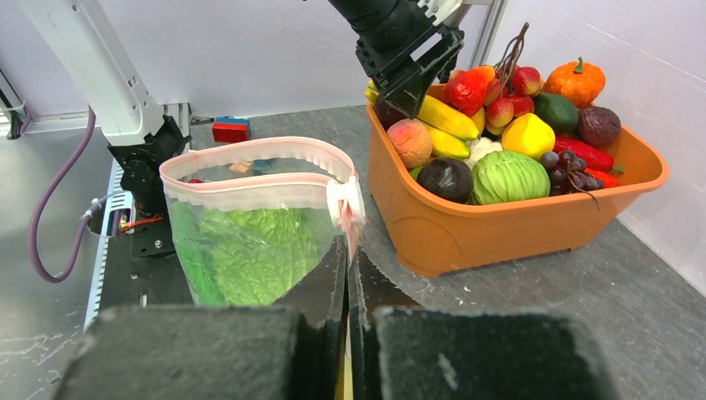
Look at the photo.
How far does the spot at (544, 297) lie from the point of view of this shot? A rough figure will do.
Measured from the camera, the spot at (544, 297) is 51 centimeters away.
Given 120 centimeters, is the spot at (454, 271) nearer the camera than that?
Yes
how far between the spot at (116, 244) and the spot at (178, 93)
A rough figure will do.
Measured point to point, the spot at (116, 244) and the spot at (178, 93) are 39 centimeters apart.
